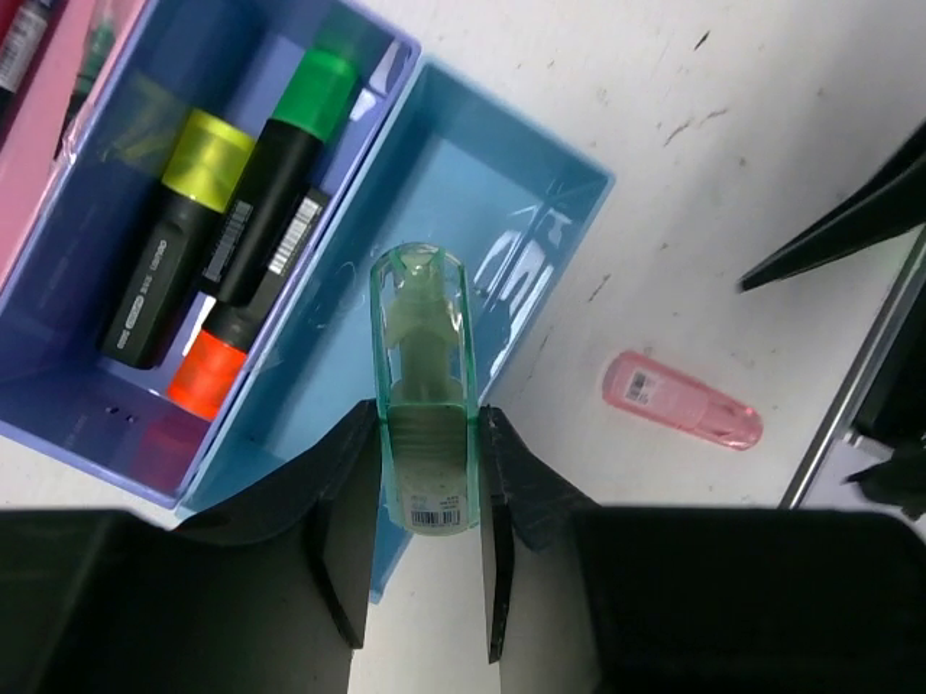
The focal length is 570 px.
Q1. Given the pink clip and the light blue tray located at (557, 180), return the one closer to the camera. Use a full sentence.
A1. Out of the pink clip and the light blue tray located at (557, 180), closest to the camera is the light blue tray.

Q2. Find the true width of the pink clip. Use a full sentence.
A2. To fit around the pink clip, the fingers should spread 2.6 centimetres.

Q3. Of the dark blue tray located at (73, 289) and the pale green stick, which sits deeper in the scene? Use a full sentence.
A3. When the dark blue tray located at (73, 289) and the pale green stick are compared by camera distance, the farther is the dark blue tray.

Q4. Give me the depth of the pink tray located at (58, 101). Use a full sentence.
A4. The pink tray located at (58, 101) lies at roughly 22.2 centimetres from the camera.

